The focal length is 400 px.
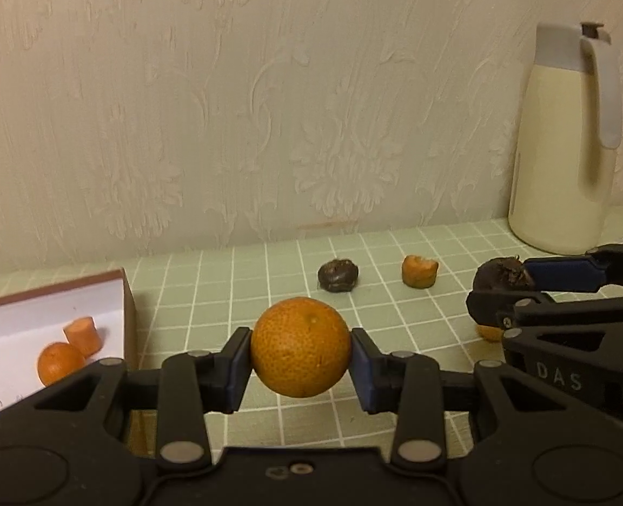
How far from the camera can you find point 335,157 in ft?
1.555

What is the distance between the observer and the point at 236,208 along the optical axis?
0.487 metres

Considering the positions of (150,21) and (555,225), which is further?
(555,225)

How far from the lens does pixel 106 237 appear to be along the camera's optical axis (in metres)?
0.475

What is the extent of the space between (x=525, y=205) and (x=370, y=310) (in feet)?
0.797

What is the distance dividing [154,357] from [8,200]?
0.334 m

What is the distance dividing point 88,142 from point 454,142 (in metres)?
0.457

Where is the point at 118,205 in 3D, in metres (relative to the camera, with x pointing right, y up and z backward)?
(-0.240, 0.058, -0.460)

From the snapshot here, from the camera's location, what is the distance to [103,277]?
35.2 centimetres

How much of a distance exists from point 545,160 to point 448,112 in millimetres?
139

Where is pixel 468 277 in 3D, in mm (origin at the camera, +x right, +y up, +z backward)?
(163, -26, -399)

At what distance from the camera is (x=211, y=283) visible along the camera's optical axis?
41.2 centimetres

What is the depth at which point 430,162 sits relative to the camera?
1.619 feet

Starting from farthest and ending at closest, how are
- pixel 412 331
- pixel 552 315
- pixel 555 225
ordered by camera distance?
pixel 555 225
pixel 412 331
pixel 552 315

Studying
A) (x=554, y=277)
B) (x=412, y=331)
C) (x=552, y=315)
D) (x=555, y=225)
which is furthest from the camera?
(x=555, y=225)

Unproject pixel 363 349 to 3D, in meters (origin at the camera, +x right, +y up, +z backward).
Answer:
(0.017, -0.031, -0.125)

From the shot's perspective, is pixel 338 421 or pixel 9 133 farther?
pixel 9 133

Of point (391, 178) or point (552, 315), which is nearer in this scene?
point (552, 315)

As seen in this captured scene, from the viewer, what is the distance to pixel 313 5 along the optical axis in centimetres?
38.6

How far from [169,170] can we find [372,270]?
26.1 centimetres

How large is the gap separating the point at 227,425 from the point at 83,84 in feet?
1.301

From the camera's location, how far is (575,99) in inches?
13.34

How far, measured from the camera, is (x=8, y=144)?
0.394 meters
